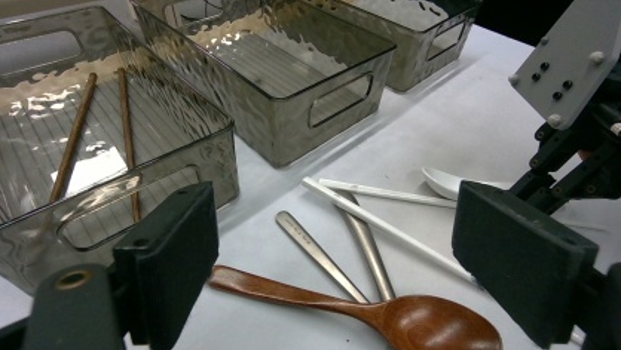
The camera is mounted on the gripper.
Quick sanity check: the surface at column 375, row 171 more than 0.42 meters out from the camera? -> No.
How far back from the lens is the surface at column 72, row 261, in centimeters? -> I'd estimate 19.0 centimeters.
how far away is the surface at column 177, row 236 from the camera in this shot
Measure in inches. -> Approximately 2.8 inches.
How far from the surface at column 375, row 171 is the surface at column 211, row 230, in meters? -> Best guess: 0.230 meters.
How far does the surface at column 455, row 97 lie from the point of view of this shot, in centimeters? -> 39.5 centimeters or so.
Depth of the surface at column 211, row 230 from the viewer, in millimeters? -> It's roughly 92 millimeters from the lens.
